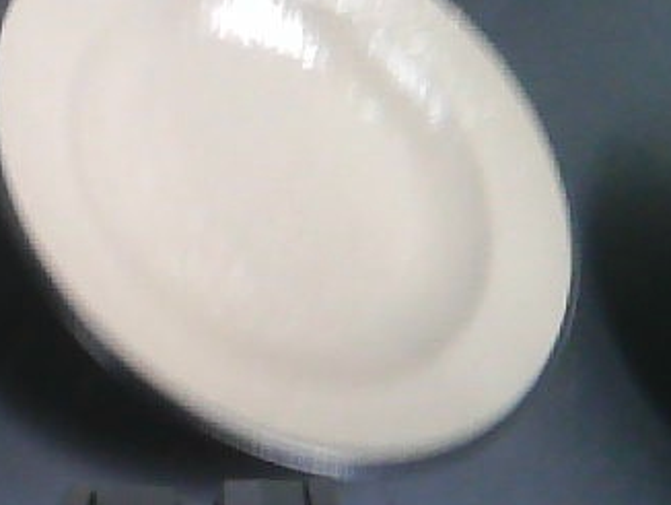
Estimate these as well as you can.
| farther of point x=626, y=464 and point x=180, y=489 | point x=626, y=464 |
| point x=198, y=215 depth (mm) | 331 |
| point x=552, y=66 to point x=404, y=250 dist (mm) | 209 |
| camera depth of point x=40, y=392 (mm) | 322 |
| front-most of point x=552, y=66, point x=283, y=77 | point x=283, y=77 |
